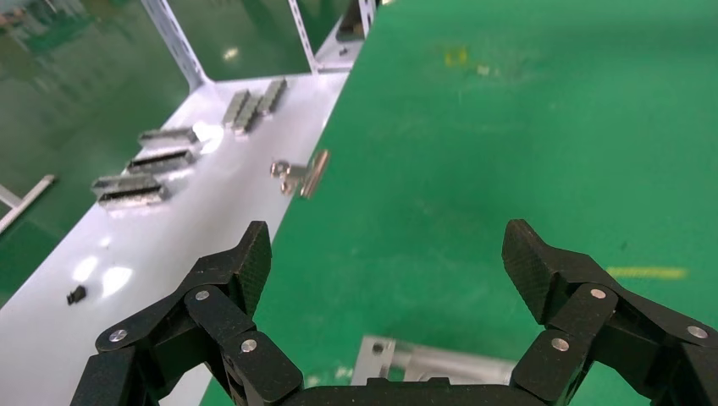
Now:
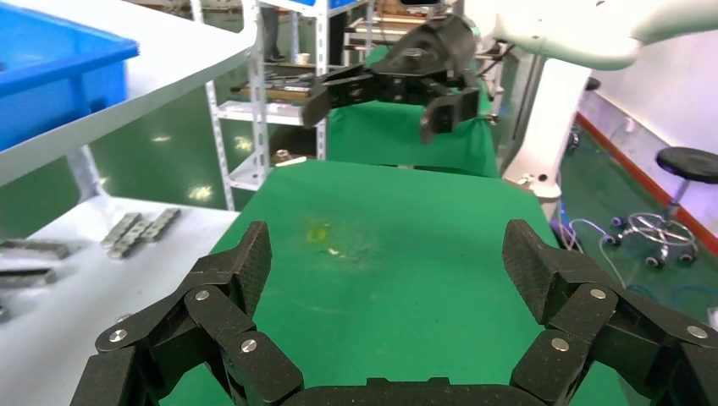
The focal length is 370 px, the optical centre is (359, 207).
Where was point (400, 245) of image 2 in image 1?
[570, 48]
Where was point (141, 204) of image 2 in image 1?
[246, 82]
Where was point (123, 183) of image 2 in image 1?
hidden
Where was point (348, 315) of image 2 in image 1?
[527, 128]
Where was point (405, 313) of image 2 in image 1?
[603, 117]
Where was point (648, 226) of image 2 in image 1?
out of view
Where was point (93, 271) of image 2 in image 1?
[224, 148]
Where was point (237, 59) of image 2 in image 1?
out of view
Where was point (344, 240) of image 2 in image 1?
[493, 56]
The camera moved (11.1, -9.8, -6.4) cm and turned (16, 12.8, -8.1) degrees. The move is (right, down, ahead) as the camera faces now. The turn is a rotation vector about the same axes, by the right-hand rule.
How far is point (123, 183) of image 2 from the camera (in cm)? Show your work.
Match in image 1: hidden, so can't triangulate
Estimated depth ≈ 229.5 cm
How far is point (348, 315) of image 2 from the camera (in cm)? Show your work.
Match in image 1: (527, 128)
Lens distortion: small
Without the rotation = (527, 128) rotated by (-16, -12.8, 8.1) degrees = (435, 251)
Parallax in x = 435 - 348 = 87 px
Pixels from centre = 435 - 359 = 76 px
Depth = (focal length × move right - pixels from centre × move ahead) / parallax = (370 × 11.1 - 76 × (-6.4)) / 87 = (4107 - (-486.4)) / 87 = 4593.4 / 87 = 52.8 cm
